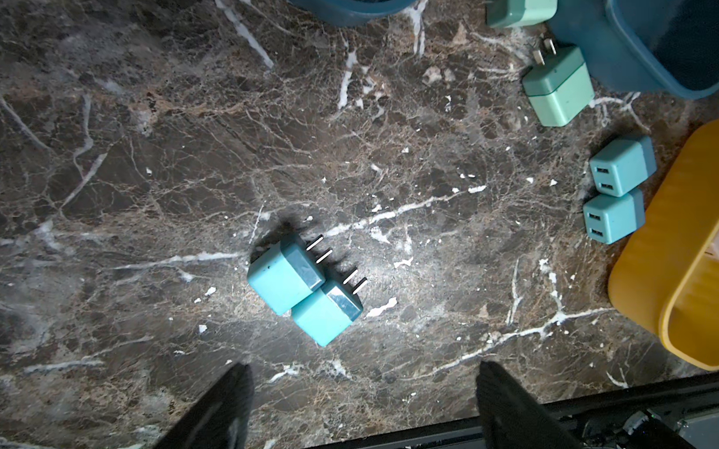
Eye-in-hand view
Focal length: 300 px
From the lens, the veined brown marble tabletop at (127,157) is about 7.7in away.
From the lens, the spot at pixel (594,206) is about 11.6in away.
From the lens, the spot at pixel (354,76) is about 8.5in away.
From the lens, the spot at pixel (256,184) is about 8.7in away.
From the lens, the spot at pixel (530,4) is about 8.2in away.
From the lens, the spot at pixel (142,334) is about 9.1in away.
